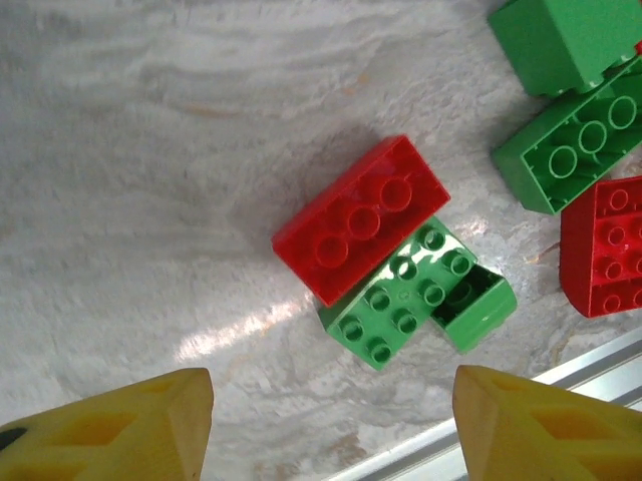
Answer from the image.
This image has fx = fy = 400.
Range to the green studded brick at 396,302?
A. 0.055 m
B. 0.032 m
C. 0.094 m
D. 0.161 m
D
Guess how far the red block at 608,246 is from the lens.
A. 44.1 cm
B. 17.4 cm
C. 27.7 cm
B
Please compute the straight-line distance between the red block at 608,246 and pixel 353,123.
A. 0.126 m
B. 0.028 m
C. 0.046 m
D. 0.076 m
A
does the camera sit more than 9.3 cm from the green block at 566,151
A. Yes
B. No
A
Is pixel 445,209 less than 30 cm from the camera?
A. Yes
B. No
A
